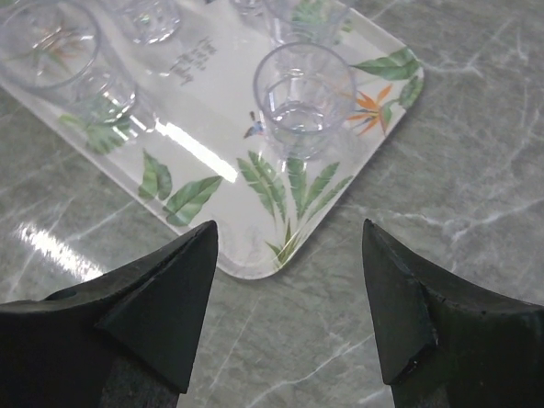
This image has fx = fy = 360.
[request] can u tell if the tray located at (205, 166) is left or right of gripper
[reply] left
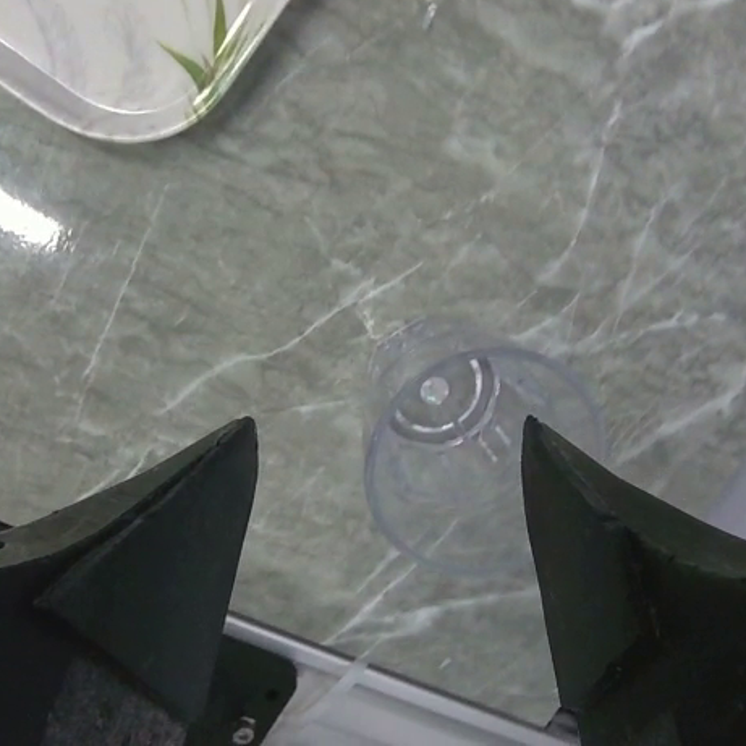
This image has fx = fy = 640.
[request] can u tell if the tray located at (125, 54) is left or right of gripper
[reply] left
